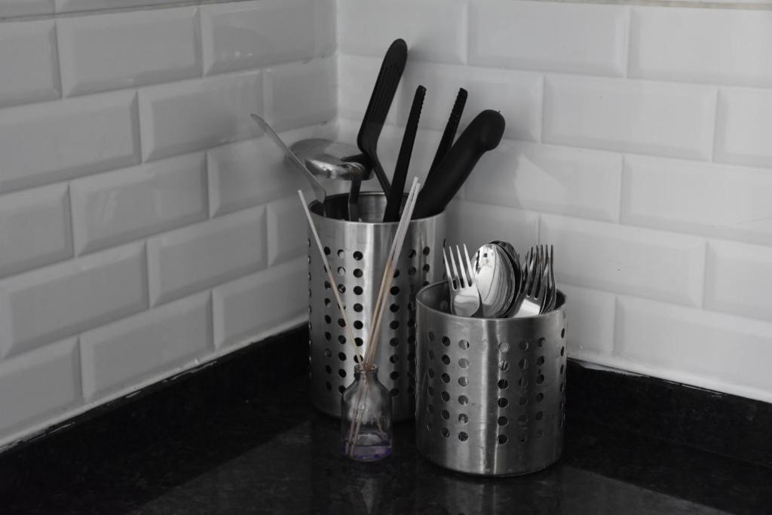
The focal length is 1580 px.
The true width of the glass diffuser bottle is 0.04 m.
The Euclidean distance from the reed diffuser stick at <381, 306> to the black cooking utensil at <381, 105> measures 0.17 m.
The longest measurement of the reed diffuser stick at <381, 306> is around 0.22 m.
Lengthwise, the glass diffuser bottle comes in at around 0.07 m.
The actual length of the metal container with holes at <360, 297> is close to 0.18 m.
